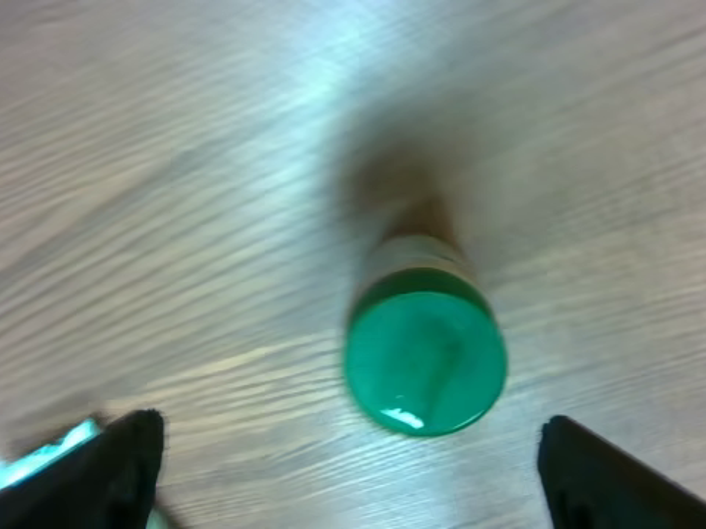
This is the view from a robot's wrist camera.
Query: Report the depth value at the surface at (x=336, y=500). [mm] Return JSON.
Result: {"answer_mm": 319}
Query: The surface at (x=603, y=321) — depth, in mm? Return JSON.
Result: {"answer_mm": 265}
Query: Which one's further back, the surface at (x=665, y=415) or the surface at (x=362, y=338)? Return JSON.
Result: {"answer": "surface at (x=665, y=415)"}
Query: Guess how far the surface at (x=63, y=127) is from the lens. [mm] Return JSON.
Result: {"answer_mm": 252}
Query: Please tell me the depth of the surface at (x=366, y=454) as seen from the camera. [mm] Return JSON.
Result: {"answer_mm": 306}
